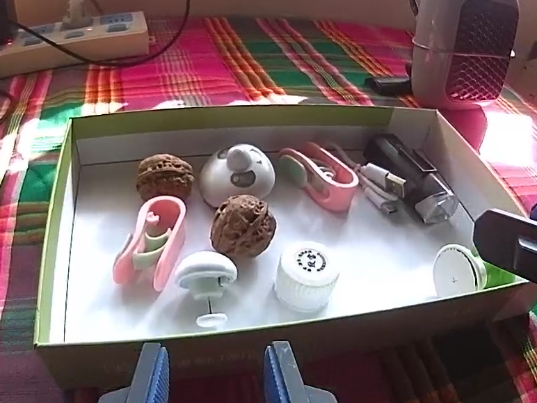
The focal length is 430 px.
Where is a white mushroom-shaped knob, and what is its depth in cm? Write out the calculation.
Position in the image: (206, 276)
Endpoints: (189, 294), (221, 254)
Size in pixels = √((221 - 189)² + (294 - 254)²) = 51 px
True size ≈ 2.1 cm
Depth = focal length × true size / size in pixels = 430 × 2.1 / 51 = 17.7 cm
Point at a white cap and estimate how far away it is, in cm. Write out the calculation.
Position in the image: (307, 276)
Endpoints: (277, 268), (335, 286)
Size in pixels = √((335 - 277)² + (286 - 268)²) = 61 px
True size ≈ 2.6 cm
Depth = focal length × true size / size in pixels = 430 × 2.6 / 61 = 18.3 cm
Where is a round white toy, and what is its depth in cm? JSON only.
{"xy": [237, 175], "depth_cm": 21.9}
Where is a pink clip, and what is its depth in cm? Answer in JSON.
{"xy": [149, 243], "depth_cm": 19.5}
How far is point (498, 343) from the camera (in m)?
0.176
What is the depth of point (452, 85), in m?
0.303
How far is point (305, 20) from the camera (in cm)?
48.7
